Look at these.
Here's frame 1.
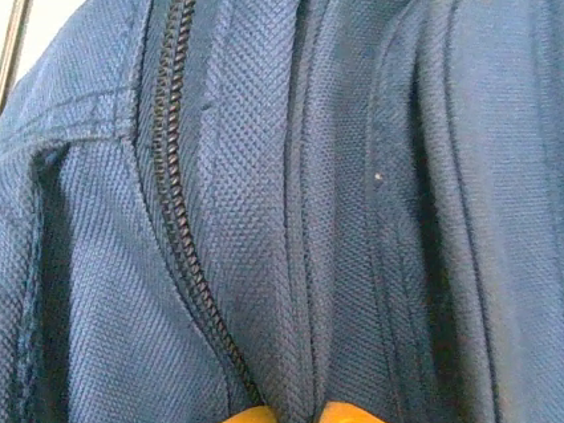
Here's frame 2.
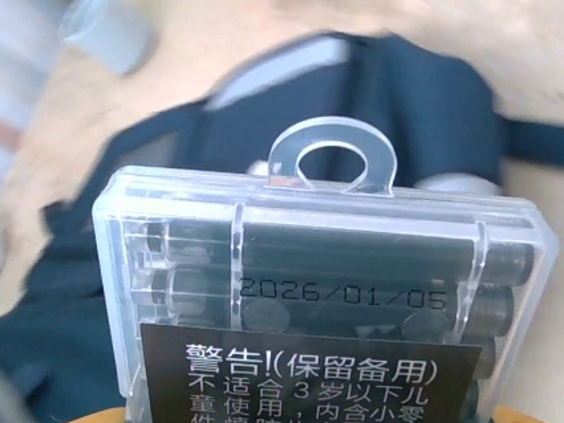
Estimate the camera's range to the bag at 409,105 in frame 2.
~27.3 cm

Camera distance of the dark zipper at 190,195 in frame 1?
~9.6 cm

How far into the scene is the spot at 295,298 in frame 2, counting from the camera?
~6.7 cm

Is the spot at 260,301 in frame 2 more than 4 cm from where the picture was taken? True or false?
True

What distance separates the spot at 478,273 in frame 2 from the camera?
~6.5 cm

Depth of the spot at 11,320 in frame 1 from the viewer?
~10.5 cm

